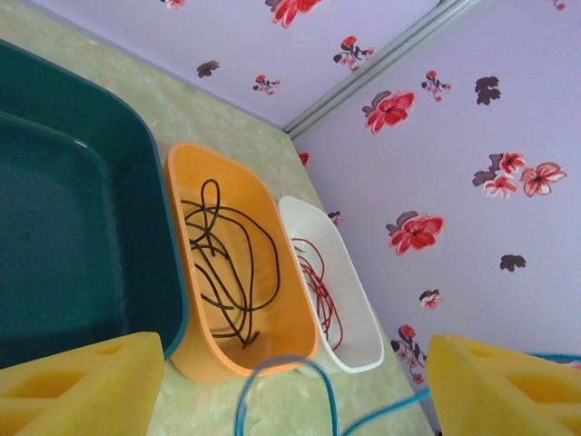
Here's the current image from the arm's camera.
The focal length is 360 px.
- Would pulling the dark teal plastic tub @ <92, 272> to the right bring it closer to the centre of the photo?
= yes
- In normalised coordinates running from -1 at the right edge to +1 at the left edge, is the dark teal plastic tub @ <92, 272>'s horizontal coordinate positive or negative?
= positive
